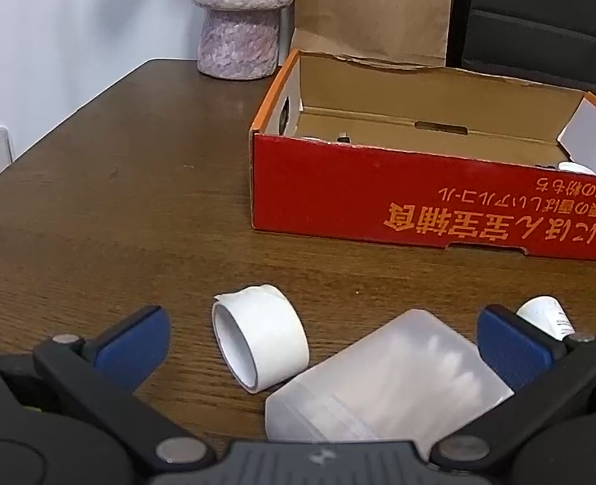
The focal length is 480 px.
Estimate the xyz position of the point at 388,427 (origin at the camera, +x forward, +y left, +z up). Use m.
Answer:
(0.160, -0.031, -0.066)

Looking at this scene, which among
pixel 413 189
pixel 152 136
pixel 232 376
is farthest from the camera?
pixel 152 136

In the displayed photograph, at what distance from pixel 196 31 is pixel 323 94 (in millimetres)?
298

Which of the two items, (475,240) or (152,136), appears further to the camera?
(152,136)

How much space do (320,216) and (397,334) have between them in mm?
127

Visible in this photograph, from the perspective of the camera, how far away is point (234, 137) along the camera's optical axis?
44.4cm

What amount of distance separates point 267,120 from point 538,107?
1.074 ft

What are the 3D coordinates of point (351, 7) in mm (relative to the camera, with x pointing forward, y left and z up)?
(556, -66, 295)

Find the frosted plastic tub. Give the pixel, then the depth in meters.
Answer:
[386,390], 0.173 meters

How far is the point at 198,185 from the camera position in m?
0.368

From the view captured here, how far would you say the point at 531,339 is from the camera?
105 millimetres

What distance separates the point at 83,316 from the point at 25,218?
12.1 cm

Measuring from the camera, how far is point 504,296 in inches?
11.01

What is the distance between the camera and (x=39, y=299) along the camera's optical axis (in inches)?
10.00

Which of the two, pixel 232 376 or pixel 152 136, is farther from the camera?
pixel 152 136

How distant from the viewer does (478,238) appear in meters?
0.307

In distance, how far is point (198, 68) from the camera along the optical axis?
60.9 cm

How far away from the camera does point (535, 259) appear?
311 mm
